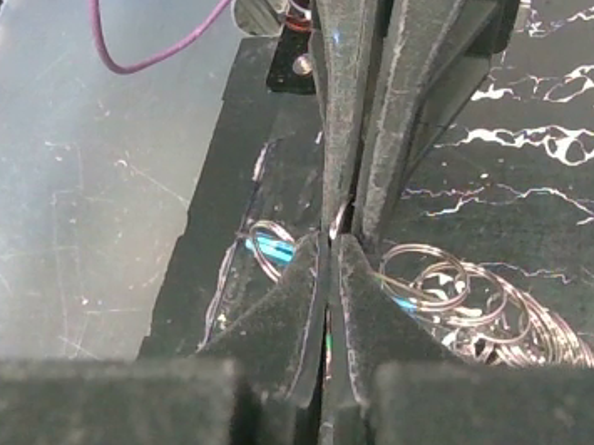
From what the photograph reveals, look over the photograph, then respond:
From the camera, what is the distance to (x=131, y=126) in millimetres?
612

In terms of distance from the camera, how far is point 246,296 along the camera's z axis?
1.609 ft

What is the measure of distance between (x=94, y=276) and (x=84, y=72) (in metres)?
0.23

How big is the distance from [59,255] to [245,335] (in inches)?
21.25

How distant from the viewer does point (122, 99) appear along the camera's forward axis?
2.070ft

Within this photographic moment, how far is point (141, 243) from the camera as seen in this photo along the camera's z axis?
55.4 centimetres

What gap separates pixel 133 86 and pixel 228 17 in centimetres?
11.4

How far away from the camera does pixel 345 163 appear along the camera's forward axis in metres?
0.15

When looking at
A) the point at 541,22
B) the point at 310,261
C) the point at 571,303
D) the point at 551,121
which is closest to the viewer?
the point at 310,261

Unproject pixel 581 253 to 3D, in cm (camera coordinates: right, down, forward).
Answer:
(17.3, 1.9, 39.2)

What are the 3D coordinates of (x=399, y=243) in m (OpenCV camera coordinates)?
(0.070, 0.014, 0.450)

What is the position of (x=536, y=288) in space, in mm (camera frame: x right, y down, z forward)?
(147, 40, 398)

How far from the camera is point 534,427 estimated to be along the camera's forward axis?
0.03m

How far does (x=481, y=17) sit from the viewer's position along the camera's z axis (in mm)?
153

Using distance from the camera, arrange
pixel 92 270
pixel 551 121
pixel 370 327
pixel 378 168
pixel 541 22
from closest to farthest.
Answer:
pixel 370 327
pixel 378 168
pixel 551 121
pixel 541 22
pixel 92 270

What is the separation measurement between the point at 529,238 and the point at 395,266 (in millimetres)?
90

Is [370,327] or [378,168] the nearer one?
[370,327]

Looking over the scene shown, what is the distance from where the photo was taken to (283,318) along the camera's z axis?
9.6cm

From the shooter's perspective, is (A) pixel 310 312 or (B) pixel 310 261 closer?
(A) pixel 310 312

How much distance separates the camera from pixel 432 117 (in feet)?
0.58

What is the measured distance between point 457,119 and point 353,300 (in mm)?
383

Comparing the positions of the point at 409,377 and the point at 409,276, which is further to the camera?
the point at 409,276

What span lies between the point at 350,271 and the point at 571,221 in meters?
0.33
